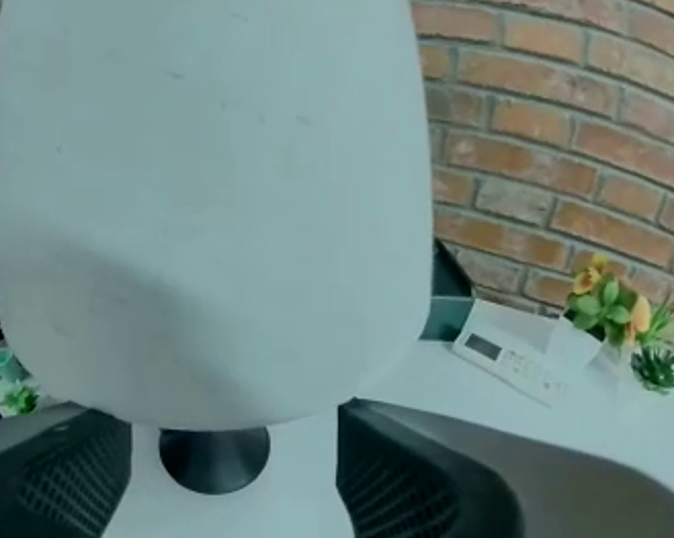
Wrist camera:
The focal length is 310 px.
Of the spot at pixel (209, 518) and the spot at pixel (369, 463), the one nearer the lens is the spot at pixel (369, 463).
In this image, the depth of the spot at pixel (314, 520) is roughly 0.231 meters.
Of the spot at pixel (515, 146) and the spot at pixel (74, 404), the one farther from the camera is the spot at pixel (515, 146).
In this image, the depth of the spot at pixel (515, 330) is roughly 0.472 meters.
